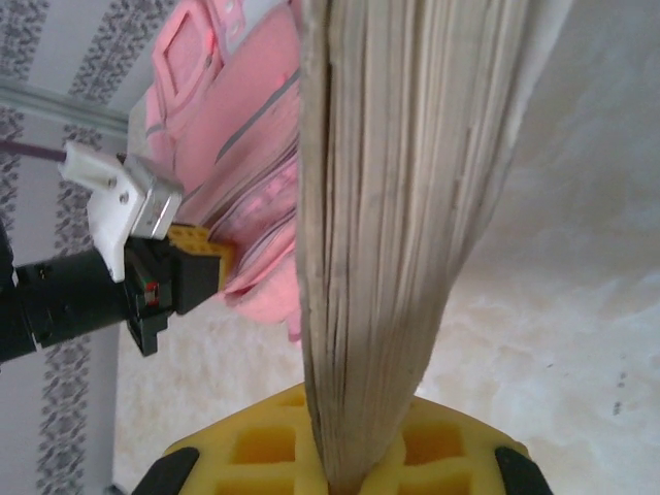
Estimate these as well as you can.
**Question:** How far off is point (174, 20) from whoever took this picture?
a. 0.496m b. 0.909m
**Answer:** a. 0.496m

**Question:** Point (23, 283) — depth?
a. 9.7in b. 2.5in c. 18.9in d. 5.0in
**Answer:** a. 9.7in

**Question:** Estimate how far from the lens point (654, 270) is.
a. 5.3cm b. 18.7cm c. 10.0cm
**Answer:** b. 18.7cm

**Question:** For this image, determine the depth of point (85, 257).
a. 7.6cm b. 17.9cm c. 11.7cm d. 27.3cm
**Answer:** d. 27.3cm

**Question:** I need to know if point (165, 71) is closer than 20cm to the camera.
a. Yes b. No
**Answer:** b. No

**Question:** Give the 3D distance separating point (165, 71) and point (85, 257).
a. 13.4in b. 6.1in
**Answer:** a. 13.4in

